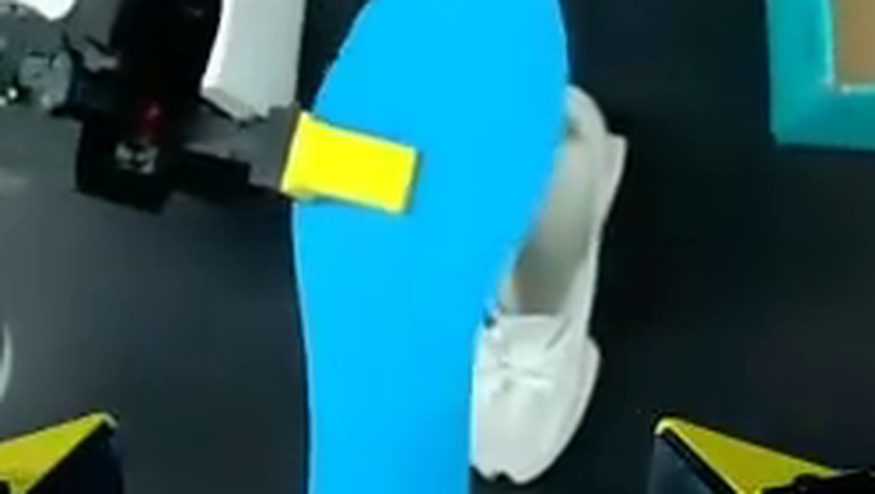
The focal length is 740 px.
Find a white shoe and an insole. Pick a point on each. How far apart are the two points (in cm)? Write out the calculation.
White shoe: pixel (537, 352), depth ≈ 47.0 cm
Insole: pixel (449, 64), depth ≈ 23.3 cm
Gap in the image plane ≈ 17.0 cm
Depth gap = 47.0 − 23.3 = 23.7 cm
Total distance = √(gap in the image plane² + depth gap²) = √(17.0² + 23.7²) = 29.2 cm
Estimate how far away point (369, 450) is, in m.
0.225
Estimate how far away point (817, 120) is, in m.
0.462
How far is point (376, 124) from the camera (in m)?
0.235
